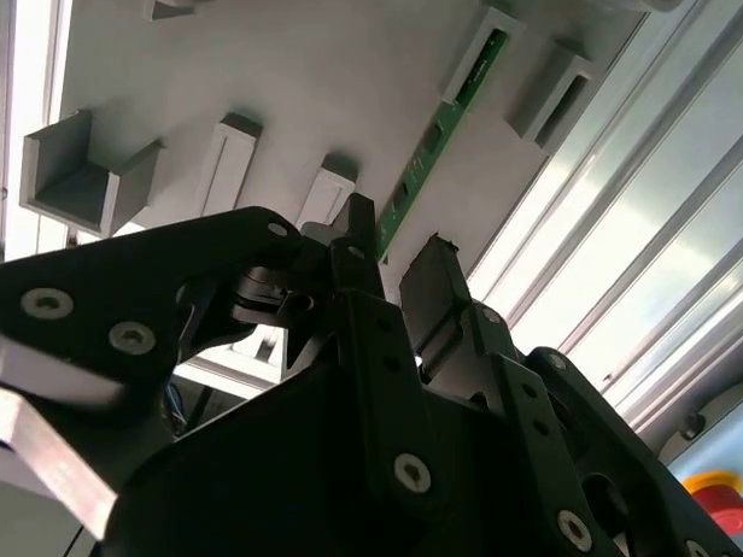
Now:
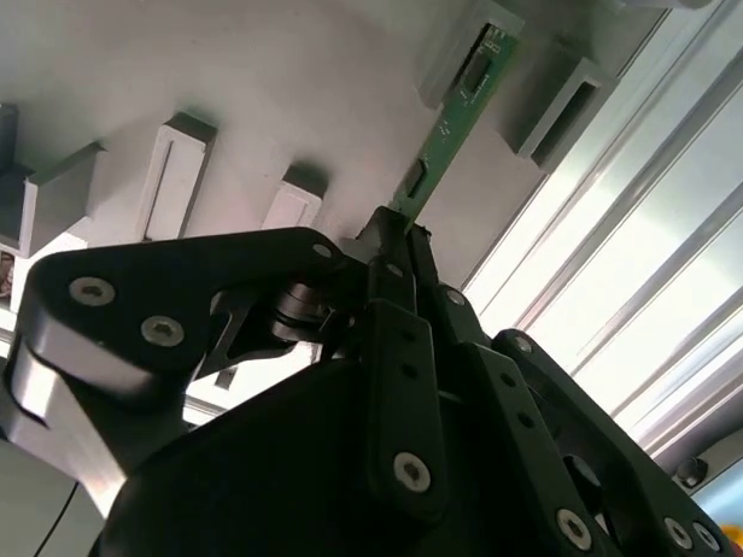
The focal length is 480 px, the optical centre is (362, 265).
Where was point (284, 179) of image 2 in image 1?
[322, 166]
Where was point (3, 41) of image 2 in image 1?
[83, 57]
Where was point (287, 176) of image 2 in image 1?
[325, 164]
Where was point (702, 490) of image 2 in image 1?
[700, 439]
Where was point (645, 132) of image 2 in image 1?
[633, 117]
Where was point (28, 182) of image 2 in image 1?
[111, 173]
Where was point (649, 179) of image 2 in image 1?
[638, 159]
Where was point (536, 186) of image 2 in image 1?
[540, 166]
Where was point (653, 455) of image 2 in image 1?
[654, 415]
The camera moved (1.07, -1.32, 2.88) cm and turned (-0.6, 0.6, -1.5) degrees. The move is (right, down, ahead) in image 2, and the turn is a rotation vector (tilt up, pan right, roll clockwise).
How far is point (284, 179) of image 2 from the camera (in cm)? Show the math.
In image 1: (322, 166)
Lens distortion: small
Without the rotation = (322, 166) rotated by (0.6, -0.6, 1.5) degrees = (320, 160)
Disparity in x = 320 - 284 = 36 px
Pixels from centre = 320 - 362 = -42 px
Depth = (focal length * move right - pixels from centre * move ahead) / disparity = (480 * 1.07 - (-42) * 2.88) / 36 = (513.6 - (-120.96)) / 36 = 634.56 / 36 = 17.6 cm
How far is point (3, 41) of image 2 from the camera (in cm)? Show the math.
In image 1: (83, 57)
Lens distortion: small
Without the rotation = (83, 57) rotated by (0.6, -0.6, 1.5) degrees = (81, 42)
Disparity in x = 81 - 3 = 78 px
Pixels from centre = 81 - 362 = -281 px
Depth = (focal length * move right - pixels from centre * move ahead) / disparity = (480 * 1.07 - (-281) * 2.88) / 78 = (513.6 - (-809.28)) / 78 = 1322.88 / 78 = 17.0 cm
